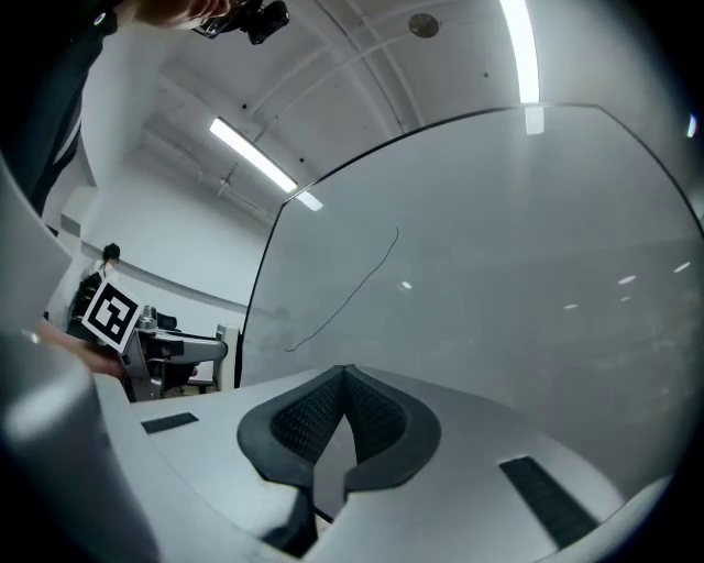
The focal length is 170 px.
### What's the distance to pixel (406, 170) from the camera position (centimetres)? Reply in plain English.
About 33.4 centimetres.

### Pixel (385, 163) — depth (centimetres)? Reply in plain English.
It's about 39.1 centimetres away.

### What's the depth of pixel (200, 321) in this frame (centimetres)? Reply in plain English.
It's roughly 229.4 centimetres from the lens.

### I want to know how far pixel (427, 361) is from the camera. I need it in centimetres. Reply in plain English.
18.6 centimetres from the camera.

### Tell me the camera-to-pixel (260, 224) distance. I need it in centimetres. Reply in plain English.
That's 306.0 centimetres.

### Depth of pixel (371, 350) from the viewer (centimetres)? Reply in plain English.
23.5 centimetres from the camera.

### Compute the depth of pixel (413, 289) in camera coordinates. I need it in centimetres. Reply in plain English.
Pixel (413, 289) sits about 23.3 centimetres away.

